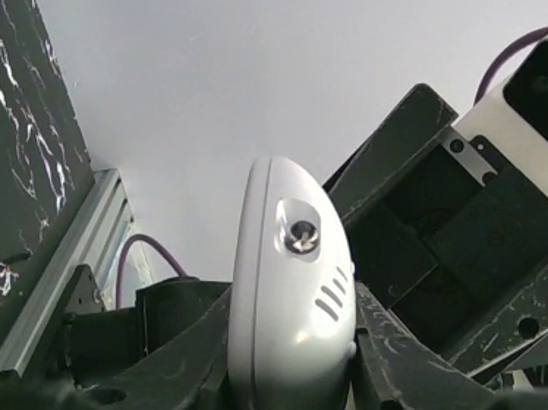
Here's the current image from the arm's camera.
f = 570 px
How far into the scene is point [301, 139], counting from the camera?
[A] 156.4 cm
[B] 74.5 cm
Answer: B
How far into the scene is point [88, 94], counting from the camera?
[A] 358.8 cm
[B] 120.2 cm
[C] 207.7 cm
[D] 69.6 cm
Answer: D
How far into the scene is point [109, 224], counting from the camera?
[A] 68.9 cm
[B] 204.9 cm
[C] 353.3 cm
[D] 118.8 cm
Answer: A
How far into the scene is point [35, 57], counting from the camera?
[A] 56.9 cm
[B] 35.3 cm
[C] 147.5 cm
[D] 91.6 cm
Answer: A
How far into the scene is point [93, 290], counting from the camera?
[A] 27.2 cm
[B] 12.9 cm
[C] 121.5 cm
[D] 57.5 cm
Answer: D
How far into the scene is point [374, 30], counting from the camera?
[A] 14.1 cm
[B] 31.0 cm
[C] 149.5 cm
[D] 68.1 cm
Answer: D
